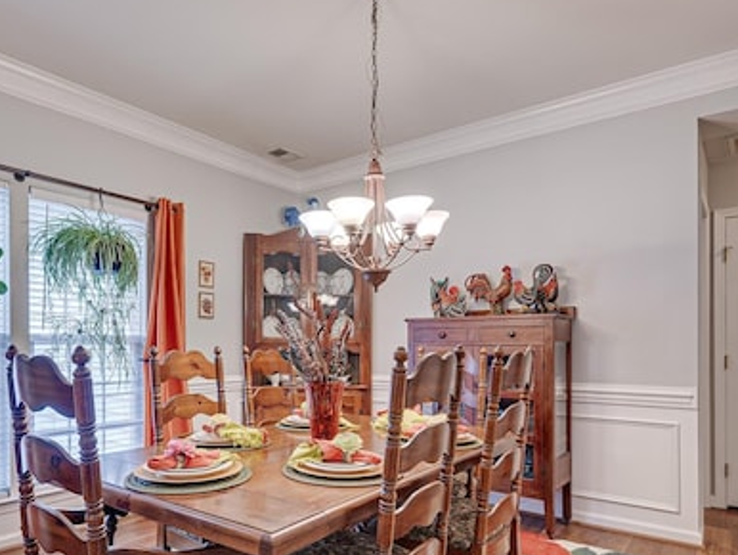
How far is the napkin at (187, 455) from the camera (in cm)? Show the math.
Endpoints: (147, 461), (219, 454)
True size ≈ 21.7 cm
Size in the image = √((219 − 147)² + (461 − 454)²) = 72 px
Focal length ≈ 560 px
Depth = focal length × true size / size in the image = 560 × 21.7 / 72 = 168.8 cm
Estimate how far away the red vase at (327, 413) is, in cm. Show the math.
Endpoints: (325, 379), (325, 439)
True size ≈ 22.3 cm
Size in the image = 439 − 379 = 60 px
Depth = focal length × true size / size in the image = 560 × 22.3 / 60 = 208.1 cm
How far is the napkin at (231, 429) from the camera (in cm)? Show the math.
Endpoints: (199, 429), (266, 436)
True size ≈ 25.5 cm
Size in the image = √((266 − 199)² + (436 − 429)²) = 67 px
Depth = focal length × true size / size in the image = 560 × 25.5 / 67 = 213.1 cm
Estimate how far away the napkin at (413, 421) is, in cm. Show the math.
Endpoints: (373, 420), (445, 420)
True size ≈ 30.7 cm
Size in the image = 445 − 373 = 72 px
Depth = focal length × true size / size in the image = 560 × 30.7 / 72 = 238.8 cm
